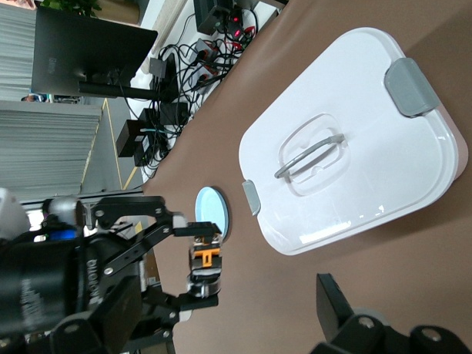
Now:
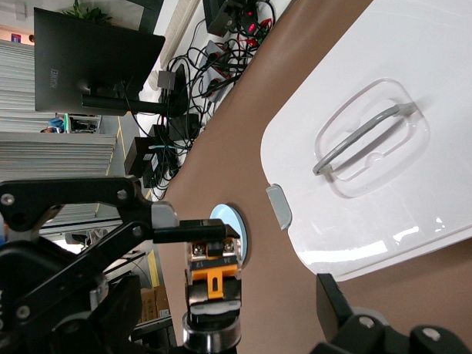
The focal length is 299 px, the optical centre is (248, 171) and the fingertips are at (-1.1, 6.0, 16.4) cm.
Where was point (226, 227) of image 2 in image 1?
[214, 227]
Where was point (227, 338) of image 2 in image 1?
[212, 289]
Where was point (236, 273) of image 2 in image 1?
[218, 253]
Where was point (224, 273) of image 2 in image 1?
[212, 253]
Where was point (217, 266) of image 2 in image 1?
[208, 249]
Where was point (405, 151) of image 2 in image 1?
[336, 167]
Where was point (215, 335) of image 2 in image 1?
[206, 287]
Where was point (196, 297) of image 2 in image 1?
[196, 265]
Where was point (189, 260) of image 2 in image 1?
[193, 245]
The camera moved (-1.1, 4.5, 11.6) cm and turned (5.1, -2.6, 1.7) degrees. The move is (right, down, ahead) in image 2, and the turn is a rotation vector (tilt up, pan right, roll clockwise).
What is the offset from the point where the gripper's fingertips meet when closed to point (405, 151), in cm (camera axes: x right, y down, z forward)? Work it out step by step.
Same point in image 1: (336, 167)
Lens distortion: small
Without the rotation = (336, 167) rotated by (-5.1, 2.6, -1.7) degrees = (351, 191)
Disparity in x = 351 - 405 = -54 px
Pixels from centre = 351 - 248 = 103 px
Depth = (focal length * move right - pixels from centre * move ahead) / disparity = (299 * (-1.1) - 103 * 11.6) / (-54) = (-328.9 - 1194.8) / (-54) = -1523.7 / (-54) = 28.2 cm
Right of the camera = (x - centre x) * depth / focal length = (405 - 248) * 28.2 / 299 = 14.8 cm
Down from the camera = (y - centre y) * depth / focal length = (151 - 171) * 28.2 / 299 = -1.9 cm
From the fingertips = (right, down, depth) - fingertips = (14.8, -1.9, 28.2) - (-1.1, 6.0, 16.4) = (15.9, -7.9, 11.8) cm
Would closing now pinch that exact spot? no
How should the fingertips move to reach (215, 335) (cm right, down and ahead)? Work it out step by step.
Same point in image 1: (206, 287)
Lens distortion: small, but the shift is too small to rely on once the turn is undone
Estimated depth ≈ 19.6 cm
Right of the camera ≈ -2.1 cm
Down from the camera ≈ 10.9 cm
From the fingertips = (right, down, depth) - fingertips = (-2.1, 10.9, 19.6) - (-1.1, 6.0, 16.4) = (-1.0, 4.9, 3.2) cm
Would closing now pinch that exact spot? no
